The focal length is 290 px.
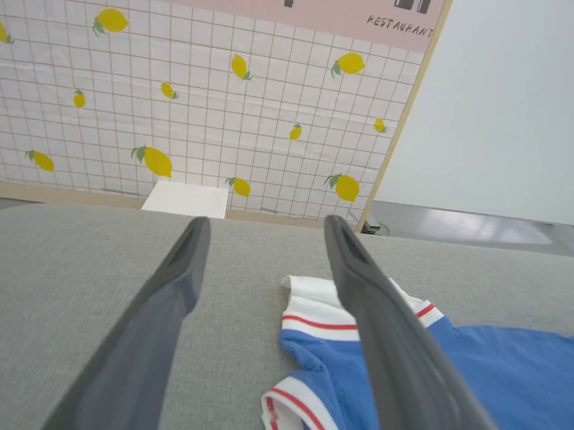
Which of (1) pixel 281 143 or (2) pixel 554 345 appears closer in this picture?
(2) pixel 554 345

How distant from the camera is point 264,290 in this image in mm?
299

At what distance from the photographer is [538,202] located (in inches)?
51.87

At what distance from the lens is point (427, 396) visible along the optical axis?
0.185ft

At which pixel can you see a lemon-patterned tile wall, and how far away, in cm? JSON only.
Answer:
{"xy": [173, 101], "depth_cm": 74.5}

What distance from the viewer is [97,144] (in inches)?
30.77

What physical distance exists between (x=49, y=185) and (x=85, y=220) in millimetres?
705

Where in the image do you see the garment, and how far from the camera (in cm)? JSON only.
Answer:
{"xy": [532, 370], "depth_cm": 28.5}

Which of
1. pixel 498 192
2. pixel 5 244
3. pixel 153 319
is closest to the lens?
pixel 153 319

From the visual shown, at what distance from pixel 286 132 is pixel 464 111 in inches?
25.96

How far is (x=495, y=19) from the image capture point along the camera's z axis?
2.920ft

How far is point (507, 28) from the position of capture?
0.910 metres

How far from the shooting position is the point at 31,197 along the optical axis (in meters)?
0.851

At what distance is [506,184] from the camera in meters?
1.244

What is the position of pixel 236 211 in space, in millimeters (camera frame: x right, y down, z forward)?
(-169, -12, 957)

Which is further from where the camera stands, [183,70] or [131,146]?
[131,146]

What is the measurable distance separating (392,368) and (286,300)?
24.0cm

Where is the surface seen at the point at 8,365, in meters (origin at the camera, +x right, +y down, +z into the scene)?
(-0.202, 0.111, 0.188)

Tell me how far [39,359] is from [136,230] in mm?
172
